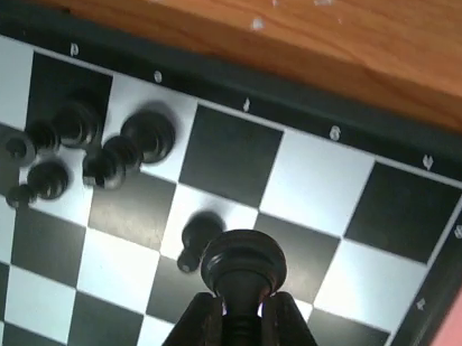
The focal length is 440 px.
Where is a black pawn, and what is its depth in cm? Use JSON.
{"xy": [48, 179], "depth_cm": 16.5}
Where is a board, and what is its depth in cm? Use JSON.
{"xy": [22, 318], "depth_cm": 19.8}
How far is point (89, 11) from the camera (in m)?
0.166
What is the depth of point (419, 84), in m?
0.153
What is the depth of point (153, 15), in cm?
16.2
